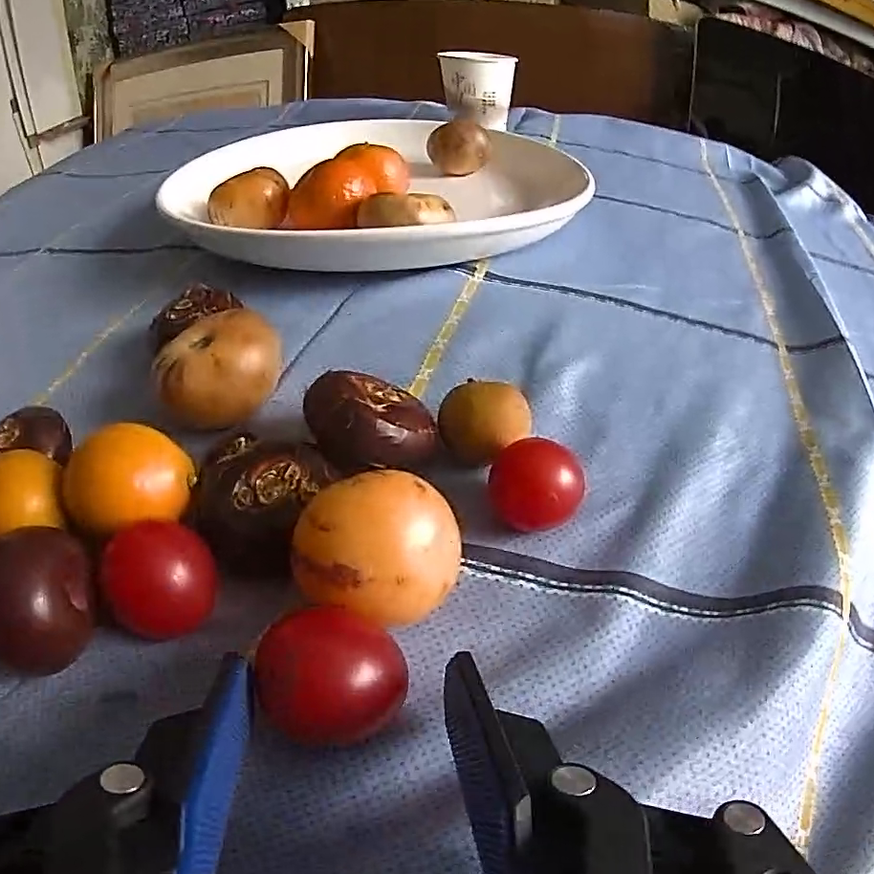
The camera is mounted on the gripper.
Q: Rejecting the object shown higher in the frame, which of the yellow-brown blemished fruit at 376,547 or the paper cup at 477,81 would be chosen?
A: the yellow-brown blemished fruit
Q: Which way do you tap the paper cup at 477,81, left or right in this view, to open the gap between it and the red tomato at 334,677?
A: right
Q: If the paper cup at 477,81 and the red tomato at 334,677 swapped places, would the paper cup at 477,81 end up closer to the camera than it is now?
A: yes
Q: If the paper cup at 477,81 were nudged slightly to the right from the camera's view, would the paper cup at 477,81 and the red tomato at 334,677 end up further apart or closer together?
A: further apart
